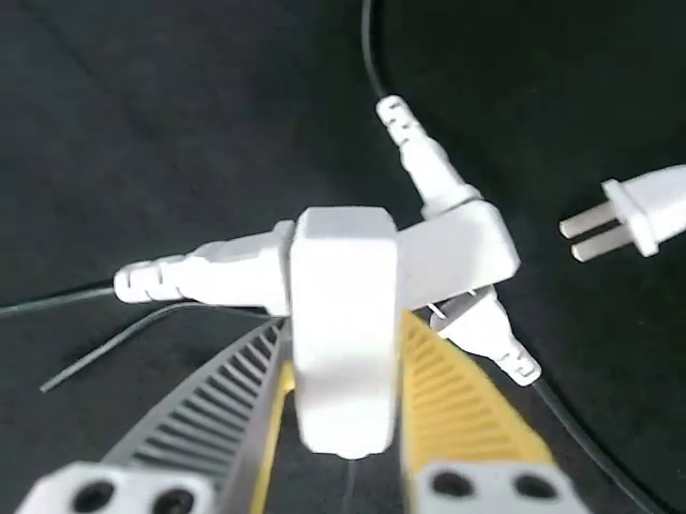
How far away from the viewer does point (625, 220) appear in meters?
0.135

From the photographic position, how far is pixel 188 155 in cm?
16.5

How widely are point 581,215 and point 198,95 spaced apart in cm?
12.4

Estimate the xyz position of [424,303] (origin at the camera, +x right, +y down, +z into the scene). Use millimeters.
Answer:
(27, 15, 143)

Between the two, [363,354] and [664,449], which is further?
[664,449]

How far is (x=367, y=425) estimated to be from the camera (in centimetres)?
12.0

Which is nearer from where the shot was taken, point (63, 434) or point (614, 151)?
point (614, 151)

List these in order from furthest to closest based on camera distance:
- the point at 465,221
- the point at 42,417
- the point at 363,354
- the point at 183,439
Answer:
the point at 42,417 → the point at 465,221 → the point at 363,354 → the point at 183,439

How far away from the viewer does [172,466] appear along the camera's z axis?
80mm

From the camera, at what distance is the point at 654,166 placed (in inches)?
5.71

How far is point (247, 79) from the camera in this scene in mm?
154

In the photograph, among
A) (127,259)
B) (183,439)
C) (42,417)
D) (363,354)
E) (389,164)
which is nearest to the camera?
(183,439)

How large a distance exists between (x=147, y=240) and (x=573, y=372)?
158 mm

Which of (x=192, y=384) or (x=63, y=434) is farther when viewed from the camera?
(x=63, y=434)

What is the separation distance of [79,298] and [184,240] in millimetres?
53

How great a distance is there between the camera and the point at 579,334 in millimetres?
165

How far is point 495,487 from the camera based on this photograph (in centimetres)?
7.3

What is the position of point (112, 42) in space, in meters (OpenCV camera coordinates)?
(-0.070, -0.066, 0.156)

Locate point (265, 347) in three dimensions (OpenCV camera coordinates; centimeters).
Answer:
(-1.5, 2.2, 11.2)

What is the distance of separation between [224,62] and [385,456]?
0.512ft

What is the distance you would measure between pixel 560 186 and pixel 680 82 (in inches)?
1.64

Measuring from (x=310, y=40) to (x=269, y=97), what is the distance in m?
0.021

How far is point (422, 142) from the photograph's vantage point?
13.8cm
